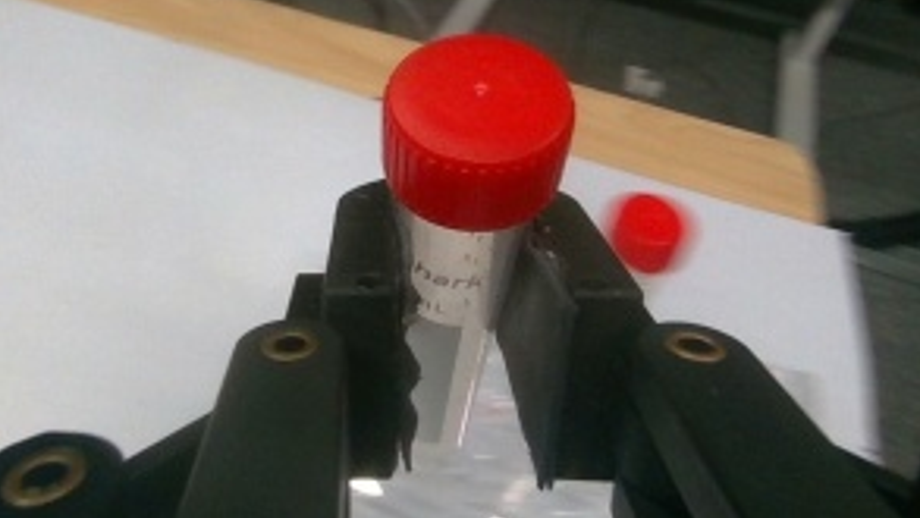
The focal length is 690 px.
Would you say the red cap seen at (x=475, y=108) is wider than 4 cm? Nope.
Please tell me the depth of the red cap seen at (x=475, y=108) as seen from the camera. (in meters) 0.060 m.
